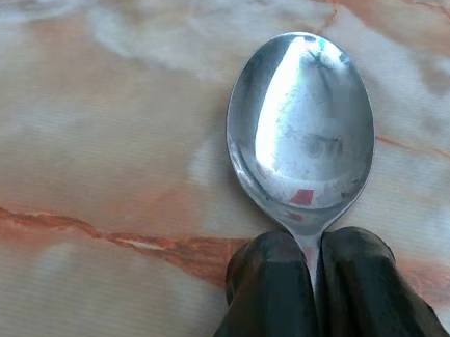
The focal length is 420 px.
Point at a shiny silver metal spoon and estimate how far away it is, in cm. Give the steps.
Position in the image: (298, 115)
Opposite edges: (226, 118), (364, 184)
Apparent size = √((364 - 226)² + (184 - 118)²) = 153 px
True size ≈ 4.5 cm
Distance from the camera = focal length · true size / apparent size = 420 · 4.5 / 153 = 12.4 cm
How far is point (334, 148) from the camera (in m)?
0.121
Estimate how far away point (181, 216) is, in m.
0.112
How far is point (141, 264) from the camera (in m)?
0.106
